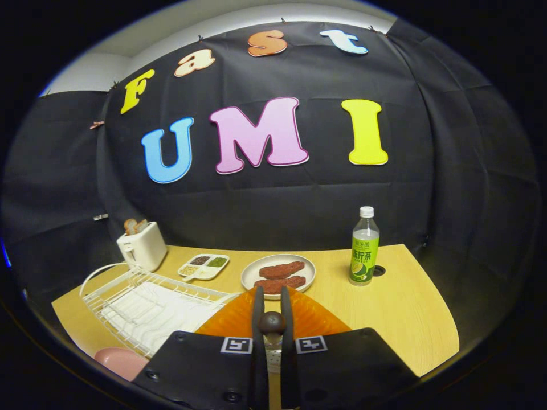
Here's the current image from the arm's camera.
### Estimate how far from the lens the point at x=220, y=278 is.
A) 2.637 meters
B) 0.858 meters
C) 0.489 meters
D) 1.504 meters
C

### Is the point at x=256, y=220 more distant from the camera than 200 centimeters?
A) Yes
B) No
B

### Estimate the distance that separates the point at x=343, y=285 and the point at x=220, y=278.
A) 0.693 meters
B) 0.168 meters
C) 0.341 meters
C

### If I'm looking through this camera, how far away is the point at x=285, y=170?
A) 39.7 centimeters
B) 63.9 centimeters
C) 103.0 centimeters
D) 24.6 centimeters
B

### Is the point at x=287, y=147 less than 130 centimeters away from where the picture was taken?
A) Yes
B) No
A

